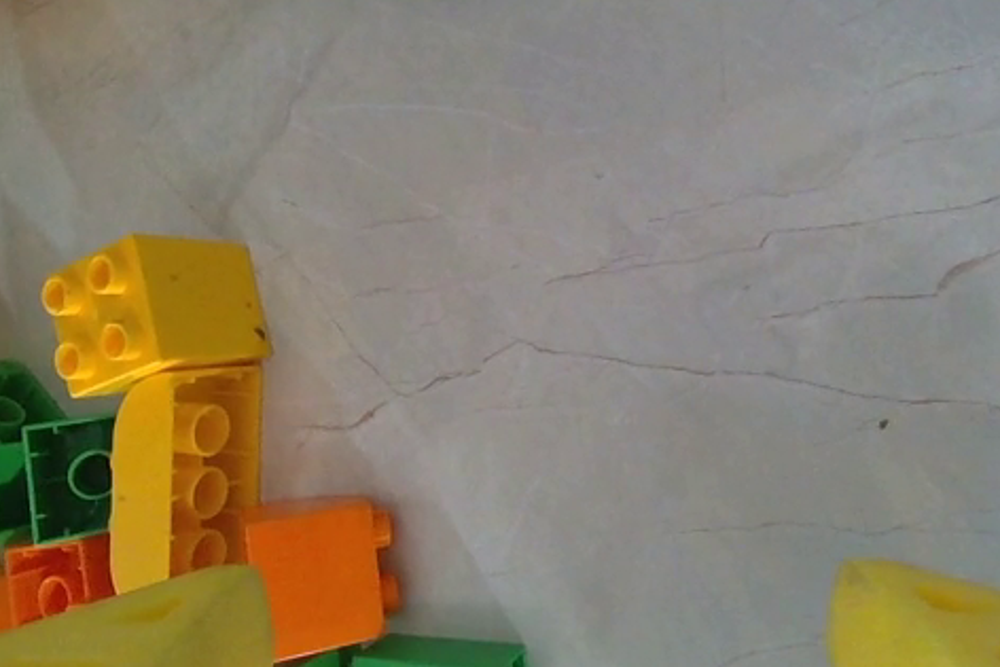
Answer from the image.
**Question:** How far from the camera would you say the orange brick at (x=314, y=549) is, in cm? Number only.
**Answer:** 18.9

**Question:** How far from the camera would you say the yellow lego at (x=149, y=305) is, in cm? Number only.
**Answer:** 19.1

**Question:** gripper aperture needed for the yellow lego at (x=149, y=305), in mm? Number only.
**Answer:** 32

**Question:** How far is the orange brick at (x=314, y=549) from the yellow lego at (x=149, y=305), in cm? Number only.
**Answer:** 6.8

